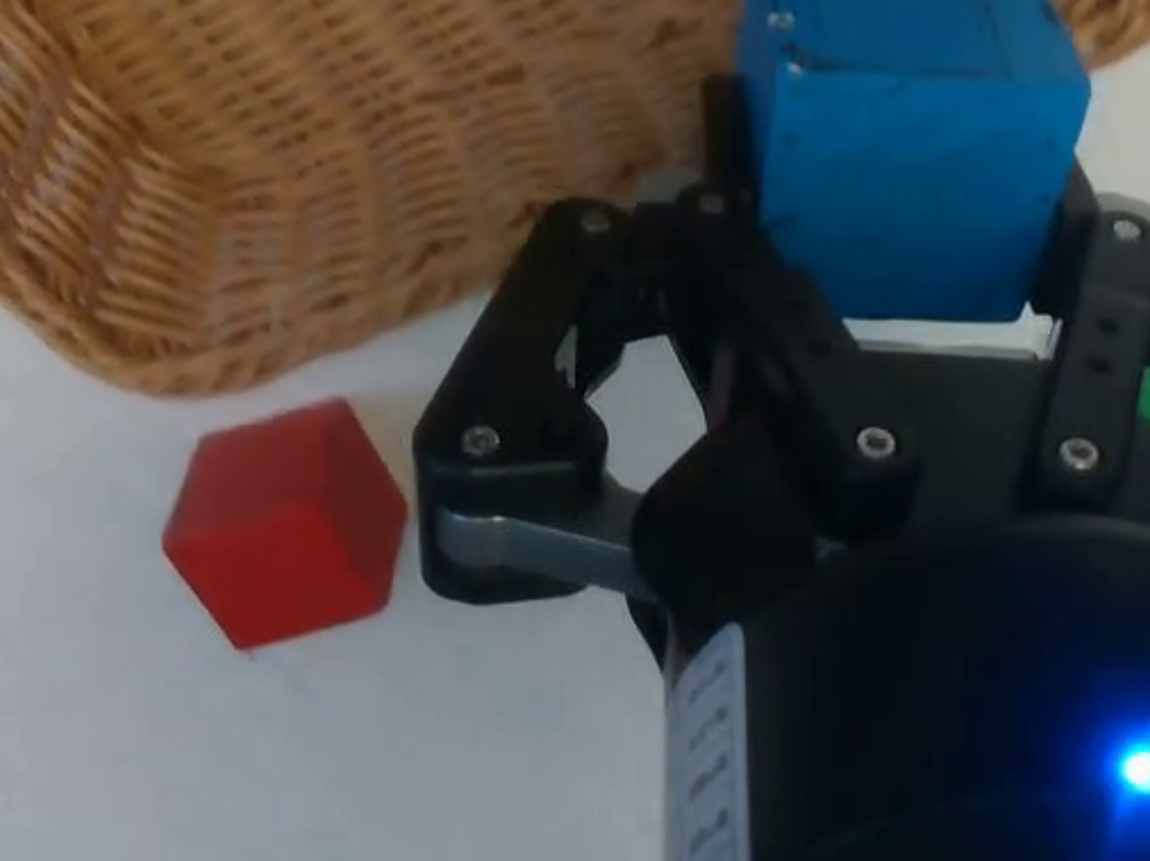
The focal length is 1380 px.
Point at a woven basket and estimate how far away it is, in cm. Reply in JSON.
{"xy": [323, 21], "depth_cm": 34.8}
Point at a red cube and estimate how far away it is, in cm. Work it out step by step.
Pixel: (282, 537)
Edge pixels: (171, 558), (399, 493)
Size in pixels = √((399 − 171)² + (558 − 493)²) = 237 px
Actual size ≈ 7.2 cm
Distance from the camera = focal length × actual size ÷ size in pixels = 1380 × 7.2 ÷ 237 = 41.9 cm
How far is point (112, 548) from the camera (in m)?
0.464
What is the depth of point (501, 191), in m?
0.341
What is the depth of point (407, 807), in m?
0.549
